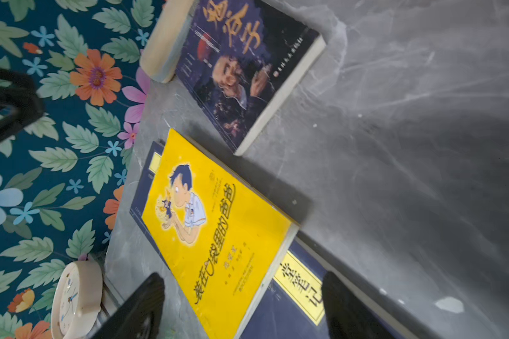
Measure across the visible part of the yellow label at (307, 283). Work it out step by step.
True size ≈ 3.0 cm
Opposite edges: (291, 298), (316, 276)
Size in pixels = √((316 - 291)² + (298 - 276)²) = 33 px
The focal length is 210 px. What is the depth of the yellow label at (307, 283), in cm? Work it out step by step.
Distance from the camera = focal length · true size / size in pixels = 210 · 3.0 / 33 = 19.1 cm
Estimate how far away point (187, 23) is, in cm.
34.9
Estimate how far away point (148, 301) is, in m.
0.078
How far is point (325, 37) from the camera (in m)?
0.224
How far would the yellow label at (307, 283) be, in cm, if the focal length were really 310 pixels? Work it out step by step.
Distance from the camera = focal length · true size / size in pixels = 310 · 3.0 / 33 = 28.2 cm
